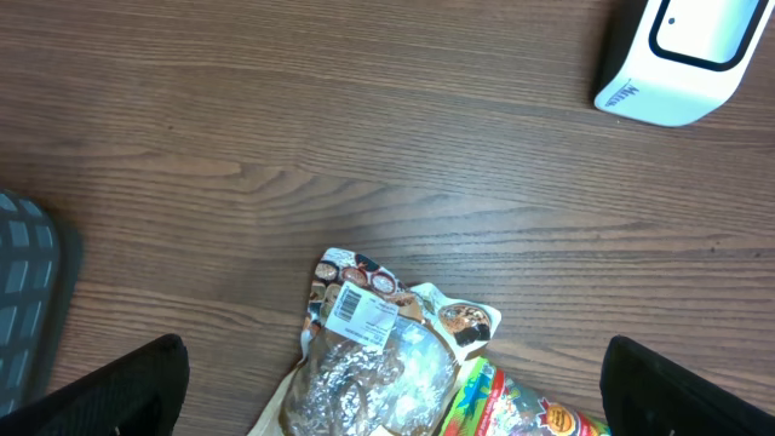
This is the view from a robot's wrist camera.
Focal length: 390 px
Query: Estimate the gripper-frame move that brings the fingertips to the snack pouch. Report lengths in m. No need to be exact. Use signs: + is left and down and forward.
Result: (-0.01, +0.17, +0.15)
Query: Find the gripper displacement, left-right and up-down in the camera view, that aligns it with the white scanner. Report lengths in m. No need to be exact. Use signs: + is left and down.
Result: (-0.22, -0.05)
Query: How far past the fingertips, in the pointing direction, is the white scanner? Report lengths in m. No need to be exact.
Result: 0.25
Query: does the white barcode sticker fall within 0.3 metres of gripper tips
Result: yes
